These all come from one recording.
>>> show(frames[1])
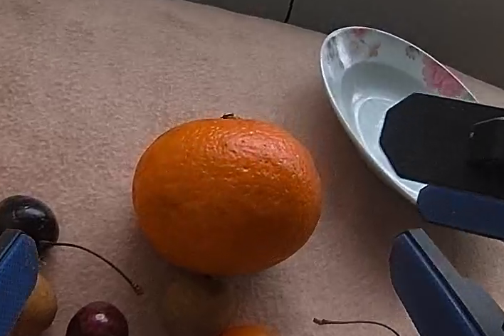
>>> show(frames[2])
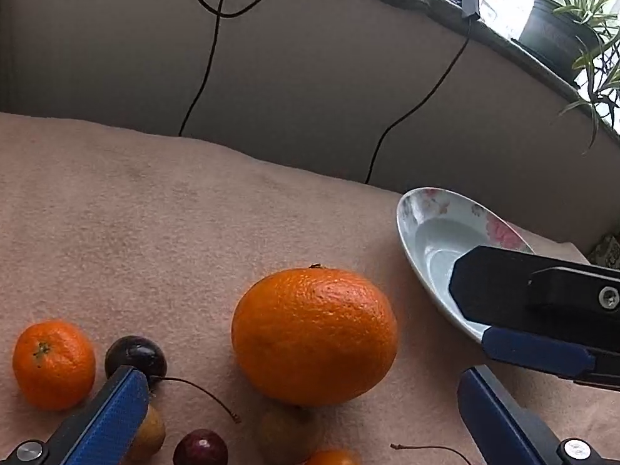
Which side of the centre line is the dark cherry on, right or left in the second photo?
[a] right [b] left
b
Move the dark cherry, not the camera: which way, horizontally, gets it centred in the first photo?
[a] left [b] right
b
